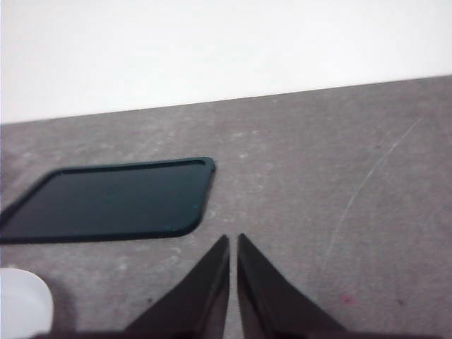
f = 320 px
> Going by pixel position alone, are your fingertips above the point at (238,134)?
No.
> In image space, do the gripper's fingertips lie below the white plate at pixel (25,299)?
No.
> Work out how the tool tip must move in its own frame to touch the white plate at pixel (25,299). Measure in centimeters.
Left by 18.2 cm / down by 13.7 cm / forward by 11.6 cm.
